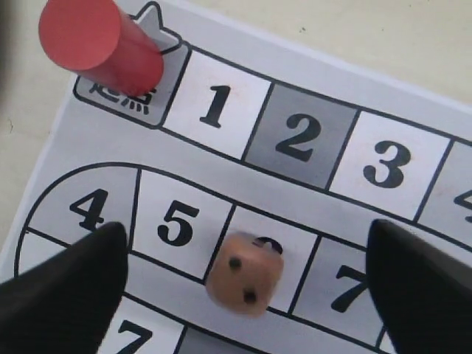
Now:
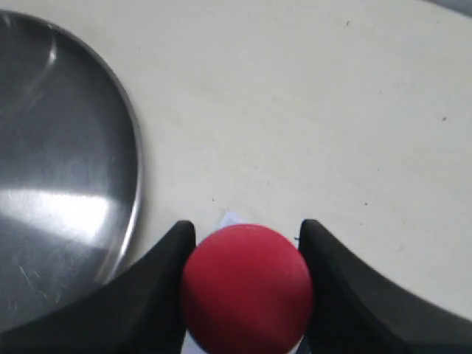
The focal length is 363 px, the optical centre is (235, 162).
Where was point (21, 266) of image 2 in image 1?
out of view
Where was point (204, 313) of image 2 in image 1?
moved
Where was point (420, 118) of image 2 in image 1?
out of view
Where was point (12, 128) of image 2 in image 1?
out of view
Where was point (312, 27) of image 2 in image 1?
out of view
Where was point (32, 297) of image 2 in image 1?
out of view
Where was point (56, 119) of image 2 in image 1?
out of view
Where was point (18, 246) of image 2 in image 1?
out of view
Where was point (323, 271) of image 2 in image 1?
on the gripper
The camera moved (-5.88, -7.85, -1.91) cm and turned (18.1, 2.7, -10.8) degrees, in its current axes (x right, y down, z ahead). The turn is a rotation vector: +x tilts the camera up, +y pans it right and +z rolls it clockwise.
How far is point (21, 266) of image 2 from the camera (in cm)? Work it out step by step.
In image 1: out of view, so can't triangulate
Estimated depth: about 22.6 cm
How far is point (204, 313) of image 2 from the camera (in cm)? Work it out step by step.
In image 1: it moved, so can't triangulate
Estimated depth: about 8.5 cm
